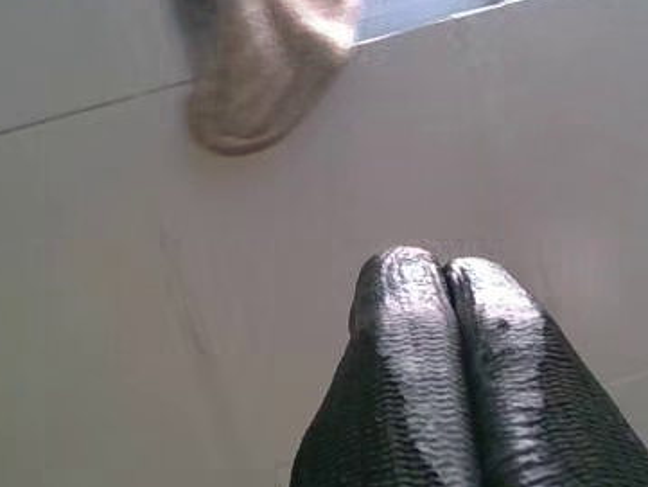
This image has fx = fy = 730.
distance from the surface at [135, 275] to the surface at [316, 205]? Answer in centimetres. I'd say 12 cm.
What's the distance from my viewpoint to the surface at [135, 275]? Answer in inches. 17 in, roughly.
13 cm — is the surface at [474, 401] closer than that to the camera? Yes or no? Yes.
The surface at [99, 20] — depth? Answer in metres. Approximately 0.40 m.
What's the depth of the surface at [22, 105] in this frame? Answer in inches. 17 in, roughly.
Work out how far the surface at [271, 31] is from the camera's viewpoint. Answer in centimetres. Its depth is about 37 cm.
